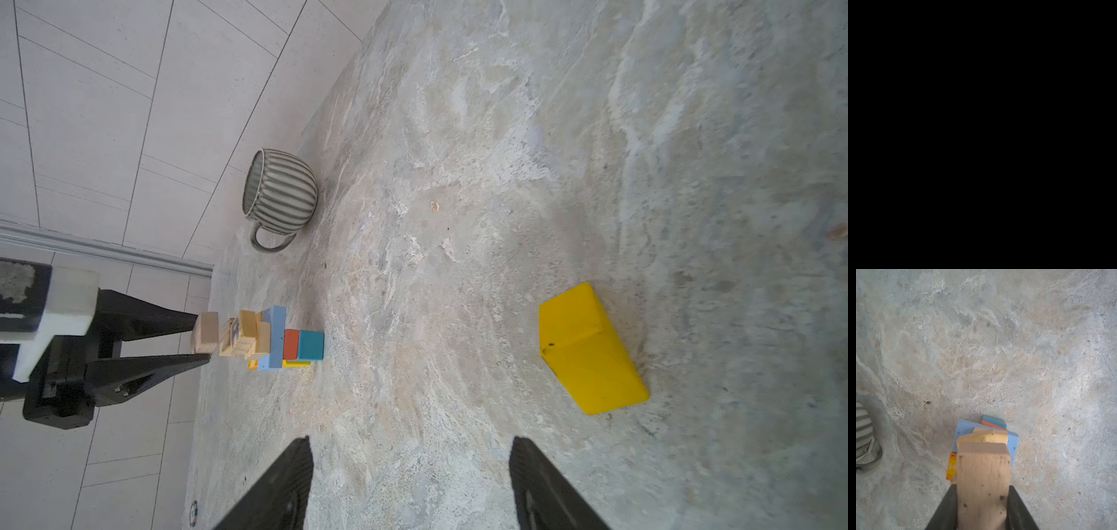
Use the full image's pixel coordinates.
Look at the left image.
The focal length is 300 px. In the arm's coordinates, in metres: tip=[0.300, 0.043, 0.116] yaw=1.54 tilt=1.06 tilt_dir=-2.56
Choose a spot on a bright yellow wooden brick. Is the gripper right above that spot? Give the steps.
Bright yellow wooden brick: at (590, 349)
Spot straight below the gripper: (540, 428)
Offset right in the image ≈ 0.038 m
Offset up in the image ≈ 0.034 m
Image right, in the arm's axes = (cos(yaw), sin(yaw)) = (cos(1.54), sin(1.54)) = (0.031, 1.000)
Image up, in the arm's axes = (-sin(yaw), cos(yaw)) = (-1.000, 0.031)
Move = offset right · image right + offset up · image up = 0.038 · (0.031, 1.000) + 0.034 · (-1.000, 0.031) = (-0.033, 0.039) m
Target = tip + move = (0.300, 0.043) + (-0.033, 0.039) = (0.267, 0.082) m
Length of the move = √((-0.033)² + 0.039²) = 0.051 m
Lined up (within 0.02 m)? 0.051 ≥ 0.02, so no
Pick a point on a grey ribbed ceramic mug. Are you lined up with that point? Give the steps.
Grey ribbed ceramic mug: at (279, 197)
Spot straight below the gripper: (540, 428)
Offset right in the image ≈ -0.262 m
Offset up in the image ≈ 0.237 m
Image right, in the arm's axes = (cos(yaw), sin(yaw)) = (cos(1.54), sin(1.54)) = (0.031, 1.000)
Image up, in the arm's axes = (-sin(yaw), cos(yaw)) = (-1.000, 0.031)
Move = offset right · image right + offset up · image up = -0.262 · (0.031, 1.000) + 0.237 · (-1.000, 0.031) = (-0.245, -0.255) m
Target = tip + move = (0.300, 0.043) + (-0.245, -0.255) = (0.055, -0.212) m
Length of the move = √((-0.245)² + (-0.255)²) = 0.354 m
Lined up (within 0.02 m)? 0.354 ≥ 0.02, so no
